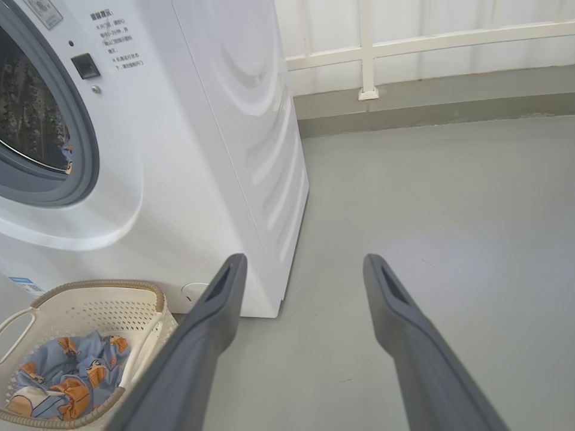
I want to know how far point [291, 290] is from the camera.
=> 55.4 cm.
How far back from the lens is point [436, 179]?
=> 67.2 cm.
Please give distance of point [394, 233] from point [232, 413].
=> 42.3 cm.
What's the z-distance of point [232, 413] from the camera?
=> 42.4 cm.
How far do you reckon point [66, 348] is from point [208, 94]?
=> 47.6 cm.
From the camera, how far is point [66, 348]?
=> 47.5 cm.
